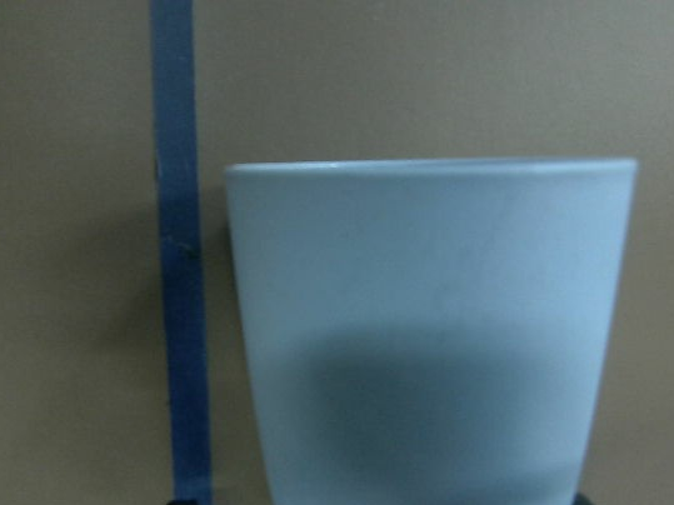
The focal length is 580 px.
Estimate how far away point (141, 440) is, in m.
0.155
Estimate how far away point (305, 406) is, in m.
0.137
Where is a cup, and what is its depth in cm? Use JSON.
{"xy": [428, 300], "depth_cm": 12.3}
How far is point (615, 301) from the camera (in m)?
0.198
